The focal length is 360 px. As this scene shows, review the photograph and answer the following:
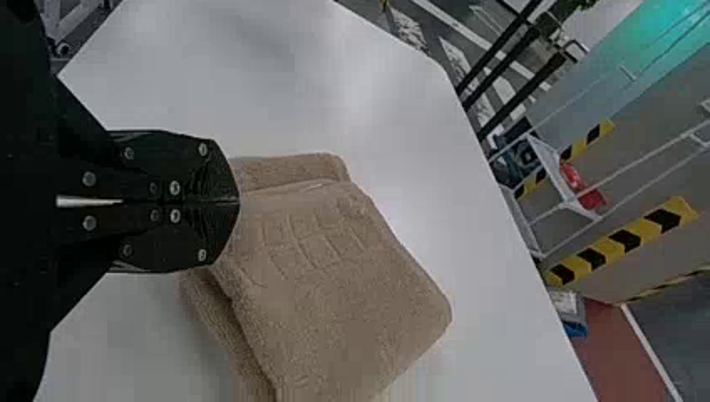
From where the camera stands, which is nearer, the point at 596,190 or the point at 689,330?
the point at 596,190

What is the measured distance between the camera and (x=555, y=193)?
227.5 centimetres

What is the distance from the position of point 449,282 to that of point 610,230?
1.966 metres

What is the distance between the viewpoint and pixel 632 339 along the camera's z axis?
7.647 ft

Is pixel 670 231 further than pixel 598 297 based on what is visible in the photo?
No

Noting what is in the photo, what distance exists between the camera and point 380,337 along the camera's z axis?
272mm

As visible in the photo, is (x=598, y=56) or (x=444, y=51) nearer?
(x=598, y=56)

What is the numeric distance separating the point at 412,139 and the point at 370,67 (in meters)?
0.180

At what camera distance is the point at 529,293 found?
0.480m

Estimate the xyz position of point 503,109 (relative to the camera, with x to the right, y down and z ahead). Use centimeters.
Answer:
(87.1, -54.8, 221.2)

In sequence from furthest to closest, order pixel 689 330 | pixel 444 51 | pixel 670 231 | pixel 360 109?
pixel 444 51
pixel 689 330
pixel 670 231
pixel 360 109

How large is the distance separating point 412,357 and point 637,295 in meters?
2.810

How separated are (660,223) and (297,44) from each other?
2.011 metres

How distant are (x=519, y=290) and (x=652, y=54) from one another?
2.310m

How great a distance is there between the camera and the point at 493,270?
0.468 m

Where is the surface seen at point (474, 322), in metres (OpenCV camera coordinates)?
(0.123, 0.133, 0.391)

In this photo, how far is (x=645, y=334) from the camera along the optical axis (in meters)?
2.465

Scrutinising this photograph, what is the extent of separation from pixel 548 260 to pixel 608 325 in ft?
2.045

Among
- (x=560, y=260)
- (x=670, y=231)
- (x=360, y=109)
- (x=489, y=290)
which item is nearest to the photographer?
(x=489, y=290)

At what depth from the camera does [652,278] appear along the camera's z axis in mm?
2190

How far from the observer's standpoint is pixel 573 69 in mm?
2443

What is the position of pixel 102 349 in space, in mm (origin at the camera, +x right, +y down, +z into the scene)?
(-148, 86, 207)

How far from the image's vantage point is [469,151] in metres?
0.662
